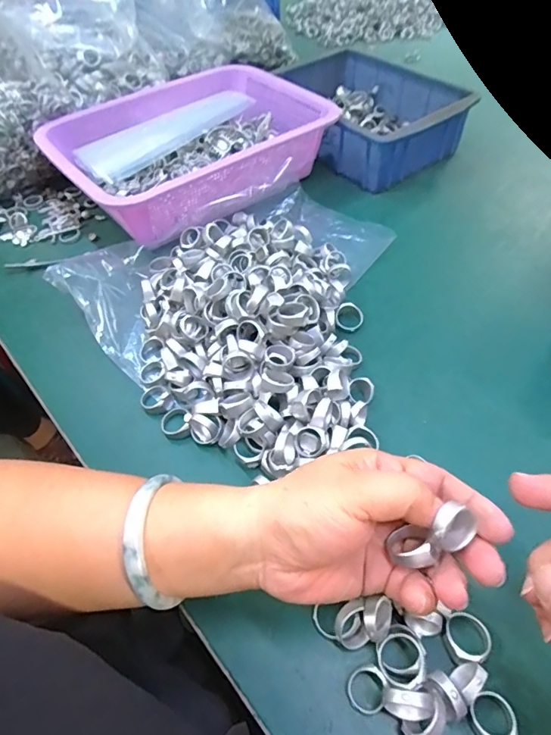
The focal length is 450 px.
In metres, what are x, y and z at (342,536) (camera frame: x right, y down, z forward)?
(0.030, 0.076, 0.203)

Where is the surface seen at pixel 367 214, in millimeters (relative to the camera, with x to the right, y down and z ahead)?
(107, -178, 528)

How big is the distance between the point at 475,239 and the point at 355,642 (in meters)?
0.41

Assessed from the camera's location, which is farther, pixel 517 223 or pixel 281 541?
pixel 517 223

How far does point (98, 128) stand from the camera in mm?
552

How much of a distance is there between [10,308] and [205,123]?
32.9 cm

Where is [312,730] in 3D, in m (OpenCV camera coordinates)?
(0.019, 0.192, 0.240)

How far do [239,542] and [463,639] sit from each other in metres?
0.15

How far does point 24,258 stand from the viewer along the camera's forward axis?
49.7 cm

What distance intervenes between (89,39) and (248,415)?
0.59 metres

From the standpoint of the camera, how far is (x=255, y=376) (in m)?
0.36

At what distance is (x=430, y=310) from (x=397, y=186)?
215 mm

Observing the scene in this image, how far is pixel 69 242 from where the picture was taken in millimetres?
518

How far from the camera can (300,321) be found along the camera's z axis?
35.2cm

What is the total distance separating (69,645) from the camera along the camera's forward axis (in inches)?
7.98

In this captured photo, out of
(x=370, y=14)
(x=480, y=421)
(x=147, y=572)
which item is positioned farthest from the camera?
(x=370, y=14)

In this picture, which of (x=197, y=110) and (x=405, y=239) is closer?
(x=405, y=239)

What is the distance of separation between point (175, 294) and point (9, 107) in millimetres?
343

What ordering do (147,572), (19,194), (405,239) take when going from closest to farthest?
(147,572)
(405,239)
(19,194)

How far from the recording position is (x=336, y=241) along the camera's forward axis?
491 mm

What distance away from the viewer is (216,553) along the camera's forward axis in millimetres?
220

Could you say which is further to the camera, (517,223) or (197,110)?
(197,110)

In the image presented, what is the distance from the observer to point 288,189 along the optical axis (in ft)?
1.81
